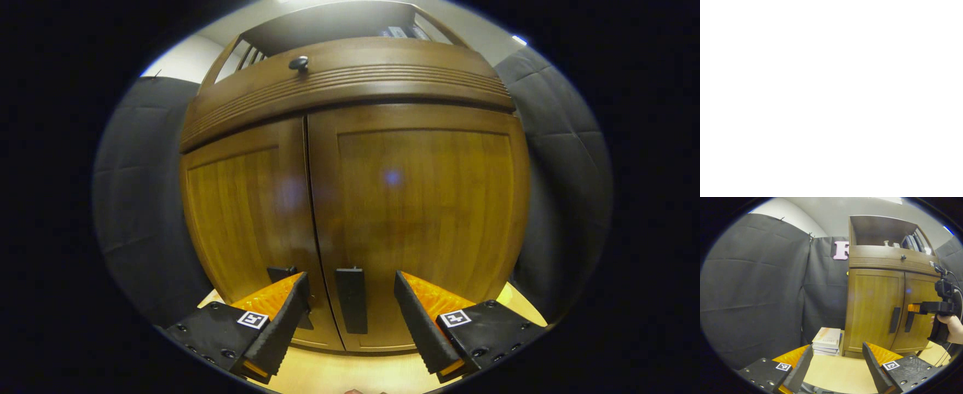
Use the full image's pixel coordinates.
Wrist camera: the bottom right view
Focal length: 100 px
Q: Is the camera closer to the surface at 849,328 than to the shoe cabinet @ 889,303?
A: no
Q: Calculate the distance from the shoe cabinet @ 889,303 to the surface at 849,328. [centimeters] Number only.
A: 29.4
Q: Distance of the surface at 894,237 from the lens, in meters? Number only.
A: 0.655
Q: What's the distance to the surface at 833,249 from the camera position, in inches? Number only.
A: 48.2
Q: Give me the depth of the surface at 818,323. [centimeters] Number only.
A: 123.3
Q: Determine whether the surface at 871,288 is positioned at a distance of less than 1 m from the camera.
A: yes
